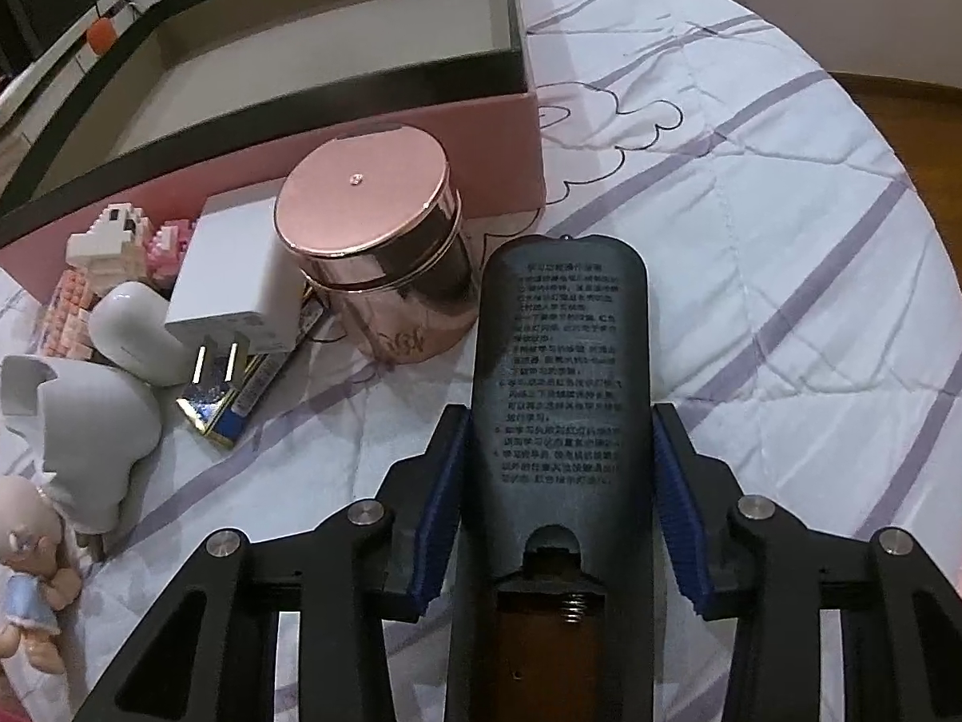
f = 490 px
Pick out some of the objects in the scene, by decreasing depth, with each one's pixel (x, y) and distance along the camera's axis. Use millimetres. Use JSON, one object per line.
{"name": "white power adapter", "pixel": [237, 293], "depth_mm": 107}
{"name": "rose gold jar", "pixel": [373, 221], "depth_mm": 97}

